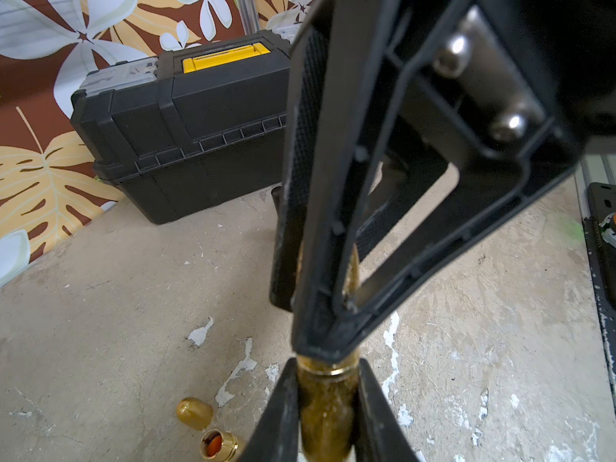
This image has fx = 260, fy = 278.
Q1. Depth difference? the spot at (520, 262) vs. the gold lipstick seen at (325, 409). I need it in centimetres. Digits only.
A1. 21.8

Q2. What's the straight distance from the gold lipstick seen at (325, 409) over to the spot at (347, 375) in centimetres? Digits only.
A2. 1.2

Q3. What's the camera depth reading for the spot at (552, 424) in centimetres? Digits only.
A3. 19.9

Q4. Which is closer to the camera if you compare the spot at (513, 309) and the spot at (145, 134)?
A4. spot at (513, 309)

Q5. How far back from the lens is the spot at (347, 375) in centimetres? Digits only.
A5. 7.4

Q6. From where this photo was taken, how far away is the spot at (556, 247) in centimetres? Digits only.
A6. 29.9

